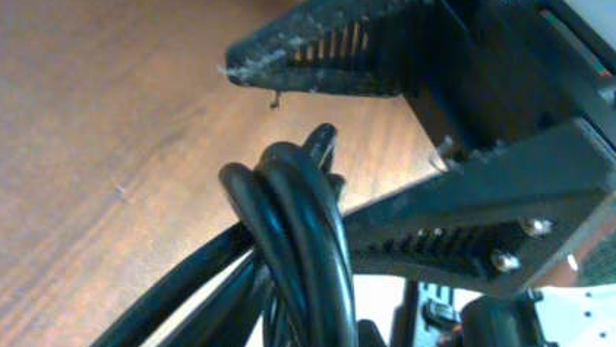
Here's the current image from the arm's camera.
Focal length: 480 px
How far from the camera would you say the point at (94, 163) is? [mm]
Around 460 millimeters.

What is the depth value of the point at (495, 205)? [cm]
It's 10.8 centimeters away.

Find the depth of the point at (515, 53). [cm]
Roughly 13.2 centimeters from the viewpoint.

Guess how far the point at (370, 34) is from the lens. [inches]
Approximately 6.9 inches.

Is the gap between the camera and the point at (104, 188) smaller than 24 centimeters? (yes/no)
no

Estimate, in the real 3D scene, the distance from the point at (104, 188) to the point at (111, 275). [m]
Around 0.087 meters, point to point.

